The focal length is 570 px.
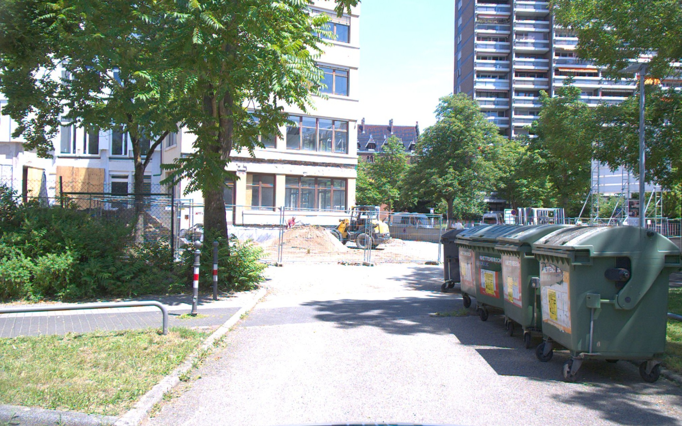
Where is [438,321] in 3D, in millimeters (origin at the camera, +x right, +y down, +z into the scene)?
(1431, 1664, 8971)

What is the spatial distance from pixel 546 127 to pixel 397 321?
36.4 feet

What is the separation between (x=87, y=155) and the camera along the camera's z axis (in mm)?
42705

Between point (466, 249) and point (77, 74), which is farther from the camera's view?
point (77, 74)

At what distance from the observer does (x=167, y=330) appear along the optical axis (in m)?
7.08

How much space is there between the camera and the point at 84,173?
42.6m

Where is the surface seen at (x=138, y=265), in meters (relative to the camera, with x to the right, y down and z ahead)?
(-3.97, 1.01, 10.93)

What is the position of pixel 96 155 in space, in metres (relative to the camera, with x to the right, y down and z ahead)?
(-18.63, -3.83, 42.80)

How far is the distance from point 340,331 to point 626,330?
12.3ft

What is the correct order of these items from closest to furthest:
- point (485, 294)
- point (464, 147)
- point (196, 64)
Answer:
point (485, 294) < point (196, 64) < point (464, 147)

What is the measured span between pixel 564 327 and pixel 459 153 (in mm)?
52193

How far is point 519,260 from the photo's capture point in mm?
7384

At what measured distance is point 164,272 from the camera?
1113 centimetres

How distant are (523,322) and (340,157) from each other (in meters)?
36.3

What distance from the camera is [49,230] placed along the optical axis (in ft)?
34.5

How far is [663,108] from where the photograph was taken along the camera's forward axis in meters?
15.9

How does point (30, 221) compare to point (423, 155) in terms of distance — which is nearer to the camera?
point (30, 221)

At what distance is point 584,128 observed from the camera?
15552mm

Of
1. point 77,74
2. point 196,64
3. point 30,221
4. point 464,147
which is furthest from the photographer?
point 464,147

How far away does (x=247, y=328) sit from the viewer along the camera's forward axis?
7902mm

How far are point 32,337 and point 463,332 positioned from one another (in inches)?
217

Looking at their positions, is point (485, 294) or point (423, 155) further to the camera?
point (423, 155)

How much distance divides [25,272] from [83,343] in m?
4.01
